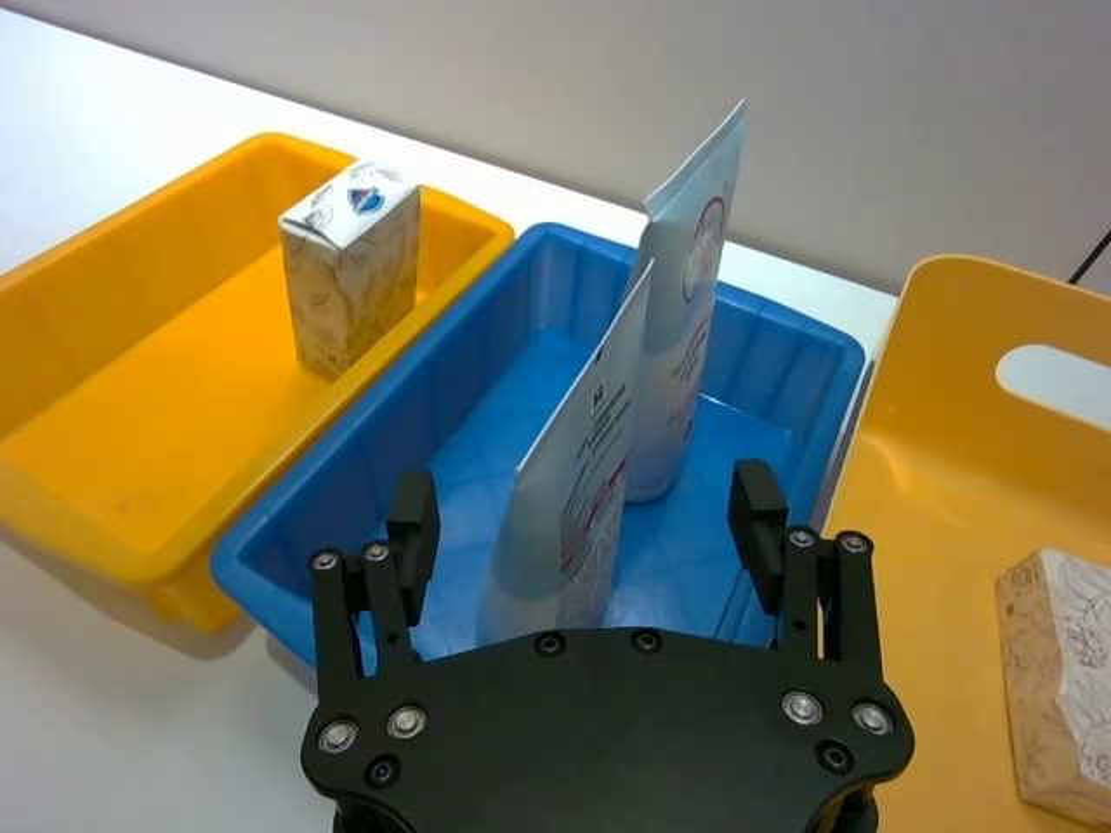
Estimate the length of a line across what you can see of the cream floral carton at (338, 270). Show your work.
True span ≈ 6.7 cm
Edges: (285, 270), (417, 270)
Span in the image = 417 - 285 = 132 px
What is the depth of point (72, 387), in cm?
35.2
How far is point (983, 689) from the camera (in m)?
0.29
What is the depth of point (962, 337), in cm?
31.5
